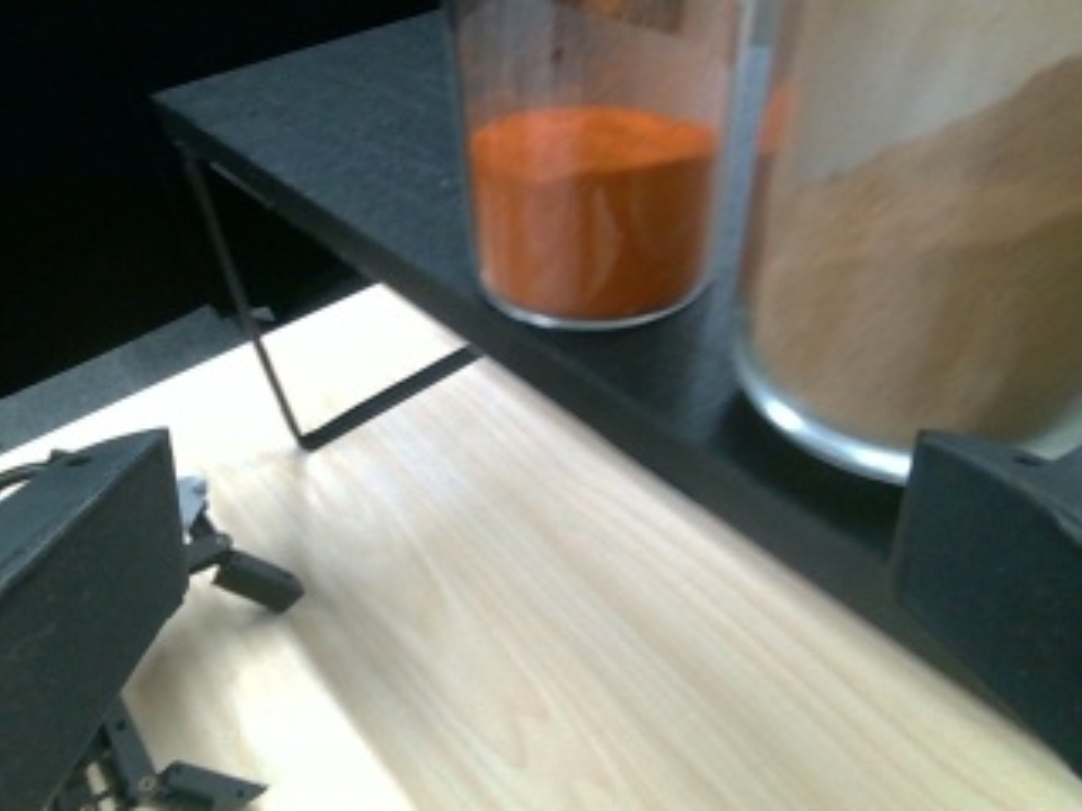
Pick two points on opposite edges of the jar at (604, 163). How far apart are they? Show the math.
Actual size ≈ 5.3 cm
Edge pixels: (468, 163), (718, 163)
Size in the image = 718 − 468 = 250 px
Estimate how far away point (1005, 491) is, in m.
0.075
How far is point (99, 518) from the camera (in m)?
0.074
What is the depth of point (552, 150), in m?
0.147
